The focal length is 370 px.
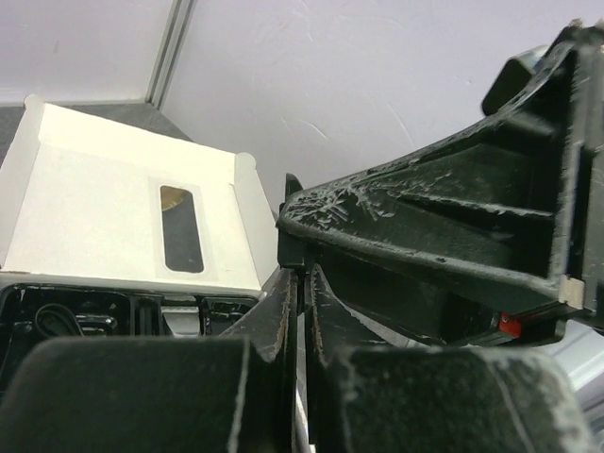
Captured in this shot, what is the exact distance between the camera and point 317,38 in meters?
0.62

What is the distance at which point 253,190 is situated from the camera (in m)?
0.54

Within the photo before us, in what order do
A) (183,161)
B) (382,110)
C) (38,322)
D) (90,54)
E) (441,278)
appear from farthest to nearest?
(90,54), (382,110), (183,161), (38,322), (441,278)

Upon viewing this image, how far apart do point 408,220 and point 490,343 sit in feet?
0.19

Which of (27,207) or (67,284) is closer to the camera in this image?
(67,284)

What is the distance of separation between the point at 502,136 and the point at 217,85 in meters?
0.71

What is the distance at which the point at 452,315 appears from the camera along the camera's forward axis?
16.5 cm

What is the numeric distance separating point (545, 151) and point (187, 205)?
0.46 metres

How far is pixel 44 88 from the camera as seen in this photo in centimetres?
62.3

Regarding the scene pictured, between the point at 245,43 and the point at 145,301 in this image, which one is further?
the point at 245,43

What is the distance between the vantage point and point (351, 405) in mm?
31

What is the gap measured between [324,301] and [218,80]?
730 mm

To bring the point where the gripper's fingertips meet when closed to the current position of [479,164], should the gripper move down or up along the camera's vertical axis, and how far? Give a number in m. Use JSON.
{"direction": "up", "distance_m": 0.040}

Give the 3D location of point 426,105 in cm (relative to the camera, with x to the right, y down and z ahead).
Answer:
(18.2, -18.8, 56.4)

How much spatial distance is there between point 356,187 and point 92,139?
486 millimetres

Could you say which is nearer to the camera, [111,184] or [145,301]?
[145,301]

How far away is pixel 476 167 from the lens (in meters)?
0.12

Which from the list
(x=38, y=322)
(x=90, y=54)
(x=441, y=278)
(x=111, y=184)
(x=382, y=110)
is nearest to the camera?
(x=441, y=278)

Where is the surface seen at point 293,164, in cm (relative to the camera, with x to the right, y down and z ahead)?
(-2.8, -12.0, 70.6)

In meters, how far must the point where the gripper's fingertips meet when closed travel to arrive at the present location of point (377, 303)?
0.04

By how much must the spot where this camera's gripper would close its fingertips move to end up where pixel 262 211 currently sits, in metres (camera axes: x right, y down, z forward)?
(-0.059, -0.041, 0.358)

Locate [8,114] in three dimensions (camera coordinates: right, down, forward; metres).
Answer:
(-0.449, -0.170, 0.549)

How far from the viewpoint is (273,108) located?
0.69 metres

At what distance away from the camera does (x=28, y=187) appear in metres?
0.40

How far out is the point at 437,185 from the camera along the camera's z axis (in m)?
0.12

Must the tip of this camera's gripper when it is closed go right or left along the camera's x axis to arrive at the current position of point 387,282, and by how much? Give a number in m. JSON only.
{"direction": "right", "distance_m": 0.038}

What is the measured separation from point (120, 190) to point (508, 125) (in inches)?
17.96
